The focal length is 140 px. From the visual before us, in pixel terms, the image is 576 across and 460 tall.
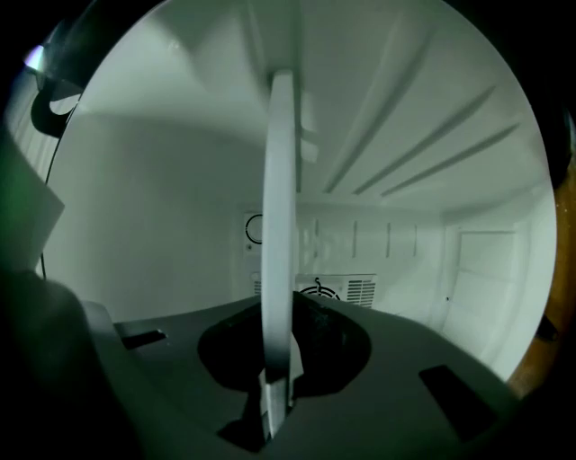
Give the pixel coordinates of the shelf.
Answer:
(279,198)

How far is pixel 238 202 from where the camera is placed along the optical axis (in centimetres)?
20.2

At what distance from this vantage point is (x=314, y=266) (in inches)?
7.84

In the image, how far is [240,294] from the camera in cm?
20.5

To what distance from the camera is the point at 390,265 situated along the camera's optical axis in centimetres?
19.2

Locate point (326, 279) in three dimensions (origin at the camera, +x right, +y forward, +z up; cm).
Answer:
(5.9, 19.7, -7.8)

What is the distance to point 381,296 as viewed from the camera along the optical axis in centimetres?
19.1

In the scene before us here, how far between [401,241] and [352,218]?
10.2 centimetres

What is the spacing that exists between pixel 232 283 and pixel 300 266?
115 mm

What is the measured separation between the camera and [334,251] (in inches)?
7.81

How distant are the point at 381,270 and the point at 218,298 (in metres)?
0.27

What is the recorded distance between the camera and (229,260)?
0.21m

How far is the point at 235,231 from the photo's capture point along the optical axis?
0.686 feet

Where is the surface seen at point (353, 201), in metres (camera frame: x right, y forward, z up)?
(0.102, 0.196, 0.043)

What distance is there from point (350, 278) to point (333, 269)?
3.3 cm
